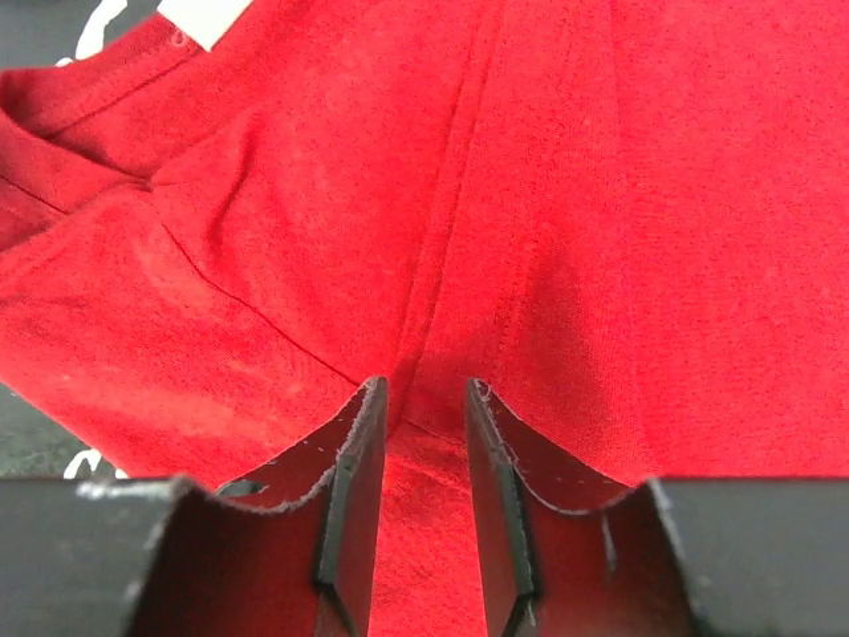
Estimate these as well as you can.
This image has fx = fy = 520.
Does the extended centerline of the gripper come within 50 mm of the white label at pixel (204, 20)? No.
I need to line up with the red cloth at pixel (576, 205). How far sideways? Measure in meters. Probably 0.044 m to the right.
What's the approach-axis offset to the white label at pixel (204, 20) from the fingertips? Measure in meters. The white label at pixel (204, 20) is 0.085 m ahead.
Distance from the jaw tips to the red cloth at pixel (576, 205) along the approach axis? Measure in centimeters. Close to 4.1 cm.
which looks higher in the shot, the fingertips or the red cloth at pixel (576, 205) The red cloth at pixel (576, 205) is higher in the shot.
